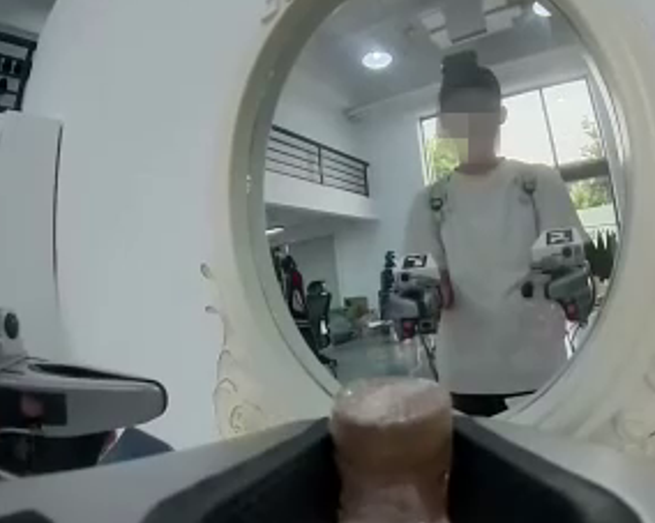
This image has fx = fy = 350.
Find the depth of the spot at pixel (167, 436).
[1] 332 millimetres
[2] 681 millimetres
2
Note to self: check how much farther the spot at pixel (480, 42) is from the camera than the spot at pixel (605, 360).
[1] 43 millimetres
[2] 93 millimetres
2
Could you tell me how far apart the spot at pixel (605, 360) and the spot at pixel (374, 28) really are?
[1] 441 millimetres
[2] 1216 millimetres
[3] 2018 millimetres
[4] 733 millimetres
1
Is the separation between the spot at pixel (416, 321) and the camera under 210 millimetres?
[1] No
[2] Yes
1
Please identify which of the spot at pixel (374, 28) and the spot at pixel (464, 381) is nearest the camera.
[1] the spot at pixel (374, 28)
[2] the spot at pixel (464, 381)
2
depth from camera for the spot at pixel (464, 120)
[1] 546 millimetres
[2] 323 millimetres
2
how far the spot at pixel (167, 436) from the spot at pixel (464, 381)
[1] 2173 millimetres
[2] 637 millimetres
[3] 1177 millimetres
2
